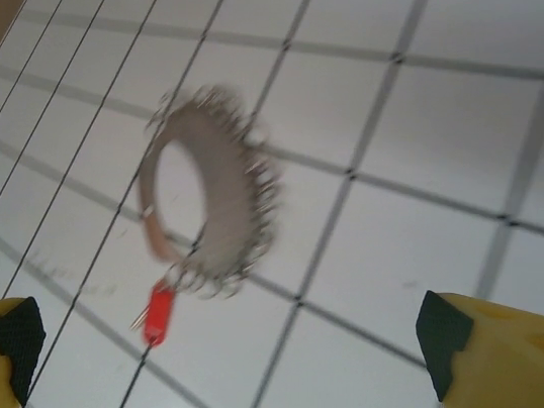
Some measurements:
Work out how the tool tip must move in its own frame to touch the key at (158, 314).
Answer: Left: 54 mm; down: 185 mm; forward: 176 mm
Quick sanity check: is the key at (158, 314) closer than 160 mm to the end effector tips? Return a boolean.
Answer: False
